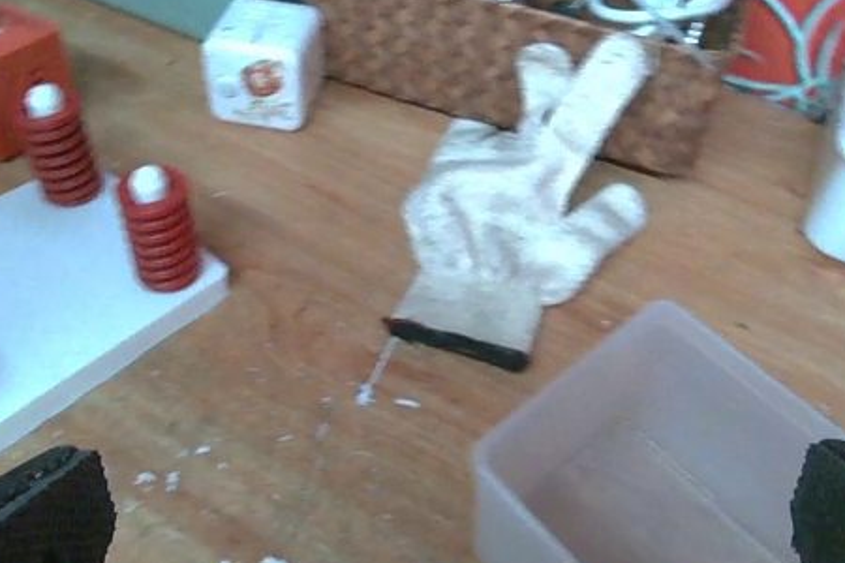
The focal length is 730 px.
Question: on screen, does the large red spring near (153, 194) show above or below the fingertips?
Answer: above

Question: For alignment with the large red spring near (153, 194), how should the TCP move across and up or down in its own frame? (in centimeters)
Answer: 12.4 left / 5.0 down

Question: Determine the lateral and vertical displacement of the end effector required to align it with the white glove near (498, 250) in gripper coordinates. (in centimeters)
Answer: 2.2 right / 10.8 down

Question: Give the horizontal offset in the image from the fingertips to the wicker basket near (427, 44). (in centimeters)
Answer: 1.8 left

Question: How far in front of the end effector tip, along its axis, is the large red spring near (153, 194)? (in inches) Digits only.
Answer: 7.9

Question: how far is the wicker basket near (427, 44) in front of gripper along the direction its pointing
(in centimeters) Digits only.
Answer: 36.7

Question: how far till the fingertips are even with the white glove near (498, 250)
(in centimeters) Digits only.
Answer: 26.0

